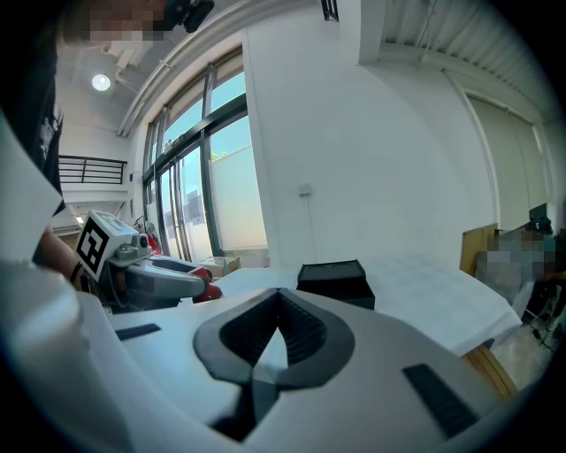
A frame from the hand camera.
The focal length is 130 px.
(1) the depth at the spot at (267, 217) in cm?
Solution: 105.6 centimetres
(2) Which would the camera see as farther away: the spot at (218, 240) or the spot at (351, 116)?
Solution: the spot at (218, 240)
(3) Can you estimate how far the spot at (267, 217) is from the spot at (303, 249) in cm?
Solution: 38.0 centimetres
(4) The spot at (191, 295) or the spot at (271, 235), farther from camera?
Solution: the spot at (271, 235)
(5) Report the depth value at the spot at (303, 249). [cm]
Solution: 100.0 centimetres
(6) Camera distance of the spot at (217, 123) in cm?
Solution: 149.1 centimetres
